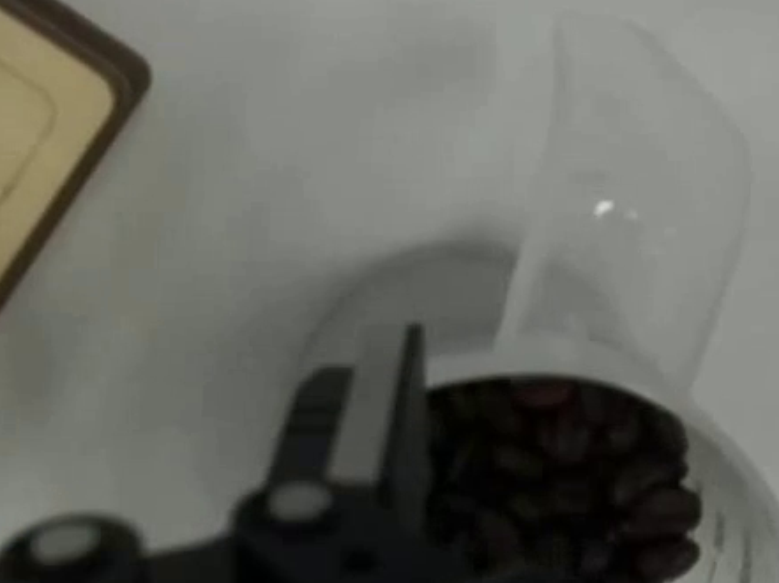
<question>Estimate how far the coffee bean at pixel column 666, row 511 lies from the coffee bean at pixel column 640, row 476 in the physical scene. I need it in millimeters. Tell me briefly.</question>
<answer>Straight line: 7 millimeters.</answer>
